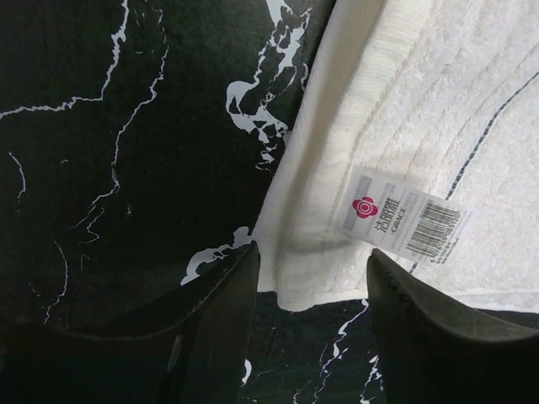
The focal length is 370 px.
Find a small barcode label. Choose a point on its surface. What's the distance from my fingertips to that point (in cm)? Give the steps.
Where the fingertips would meet: at (310, 251), depth ≈ 14.9 cm
Small barcode label: at (434, 229), depth ≈ 14.3 cm
Forward = object depth − fingertip depth = 14.3 − 14.9 = -0.6 cm
Right of the fingertips ≈ 4.9 cm
Down from the fingertips ≈ -0.9 cm
Total distance = √(forward² + right² + down²) = √((-0.6)² + 4.9² + (-0.9)²) = 5.0 cm
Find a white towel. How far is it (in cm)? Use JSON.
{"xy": [501, 101], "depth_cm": 14.8}
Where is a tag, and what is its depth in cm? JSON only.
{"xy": [412, 223], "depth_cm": 14.3}
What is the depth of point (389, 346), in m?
0.10
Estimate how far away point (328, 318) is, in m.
0.19
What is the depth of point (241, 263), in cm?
11.9
